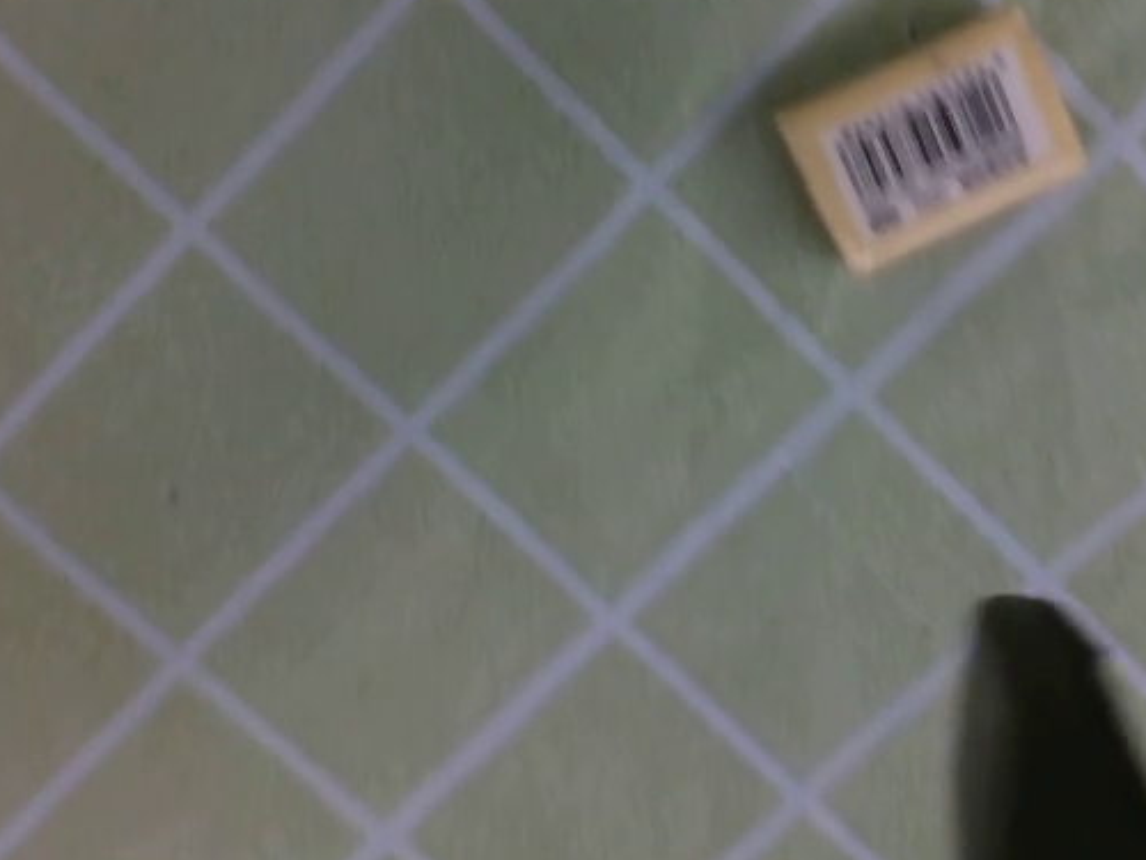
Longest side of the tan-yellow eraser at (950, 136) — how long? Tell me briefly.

Approximately 1.4 inches.

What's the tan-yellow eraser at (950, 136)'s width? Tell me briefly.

The tan-yellow eraser at (950, 136): about 1.0 inches.

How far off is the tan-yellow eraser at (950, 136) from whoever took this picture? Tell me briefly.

Close to 7.3 inches.

